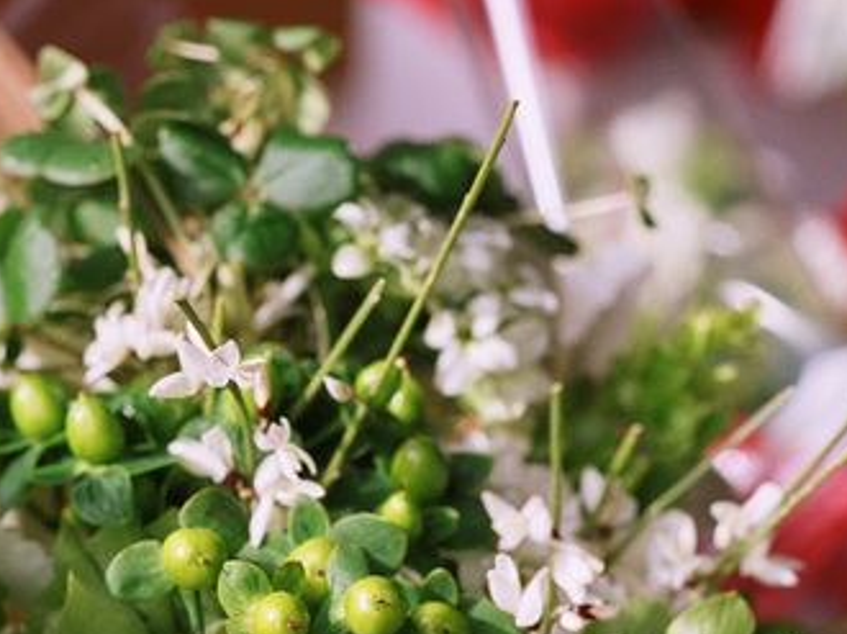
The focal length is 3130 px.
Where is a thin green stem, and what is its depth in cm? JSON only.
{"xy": [427, 288], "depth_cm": 39.2}
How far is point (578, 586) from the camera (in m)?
0.396
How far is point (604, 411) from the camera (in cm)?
48.4
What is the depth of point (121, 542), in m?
0.415
